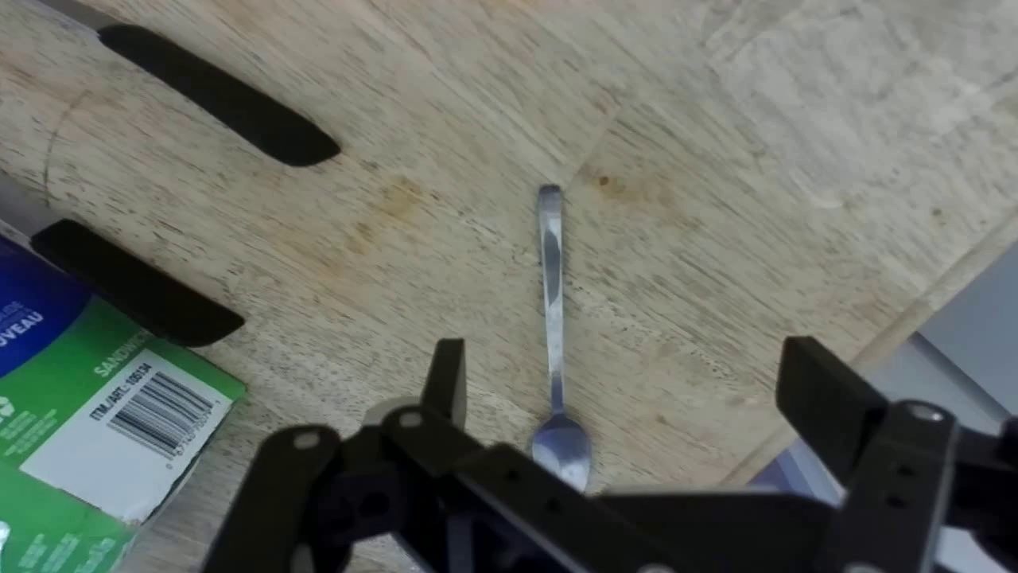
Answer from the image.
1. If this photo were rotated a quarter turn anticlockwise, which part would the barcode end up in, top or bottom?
bottom
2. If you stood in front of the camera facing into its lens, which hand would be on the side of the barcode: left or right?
right
